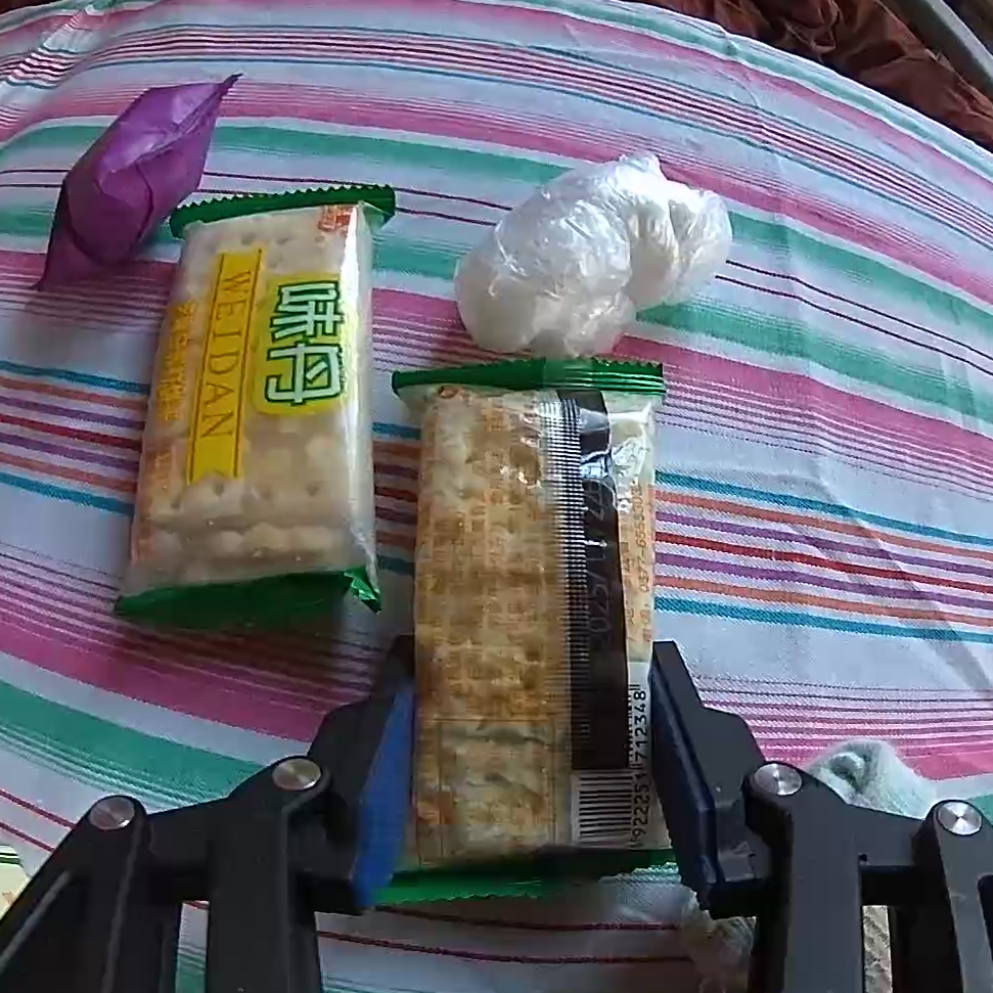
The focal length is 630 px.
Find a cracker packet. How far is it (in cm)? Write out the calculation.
Location: (534, 596)
Edge pixels: (414, 618), (652, 612)
Size in pixels = √((652 - 414)² + (618 - 612)²) = 238 px
Actual size ≈ 4.2 cm
Depth = focal length × actual size / size in pixels = 630 × 4.2 / 238 = 11.1 cm
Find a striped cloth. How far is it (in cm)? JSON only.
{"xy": [892, 412], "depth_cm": 16.7}
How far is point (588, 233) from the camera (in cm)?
12.8
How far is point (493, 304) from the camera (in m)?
0.131
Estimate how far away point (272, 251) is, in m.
0.130
